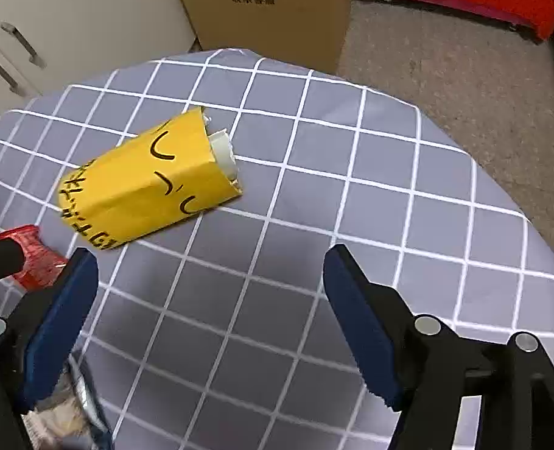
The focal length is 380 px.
The spot at pixel x=63, y=134 further away than the spot at pixel x=380, y=191?
Yes

The spot at pixel x=291, y=226 — depth in centimeters?
20.8

Camera-wise, the spot at pixel x=351, y=20 or the spot at pixel x=385, y=280, which is closer?
spot at pixel x=385, y=280

Could you check if the spot at pixel x=417, y=219 is closer to the camera than 40 cm?
Yes

In this image, is the spot at pixel x=245, y=248 over 11 cm away from the camera?
Yes

